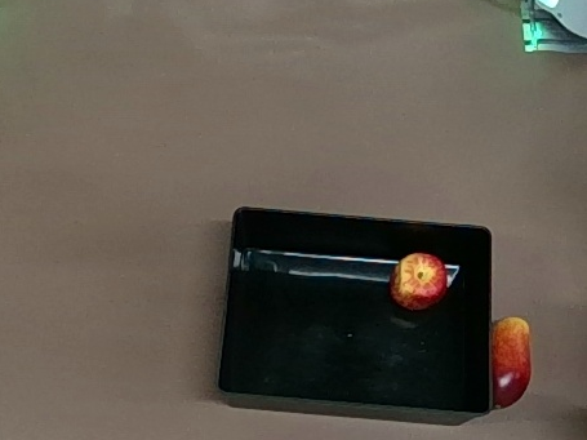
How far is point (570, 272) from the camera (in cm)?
113.7
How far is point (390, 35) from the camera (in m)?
1.260
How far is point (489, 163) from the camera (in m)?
1.190
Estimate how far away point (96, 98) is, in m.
1.227
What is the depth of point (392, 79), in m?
1.234
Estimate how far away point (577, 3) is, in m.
1.218
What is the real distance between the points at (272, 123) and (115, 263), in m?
0.307
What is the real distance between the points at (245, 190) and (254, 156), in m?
0.054
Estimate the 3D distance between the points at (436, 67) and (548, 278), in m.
0.355
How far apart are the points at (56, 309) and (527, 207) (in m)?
0.660
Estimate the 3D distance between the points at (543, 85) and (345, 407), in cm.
57.0
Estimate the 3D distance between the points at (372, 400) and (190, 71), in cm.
54.6
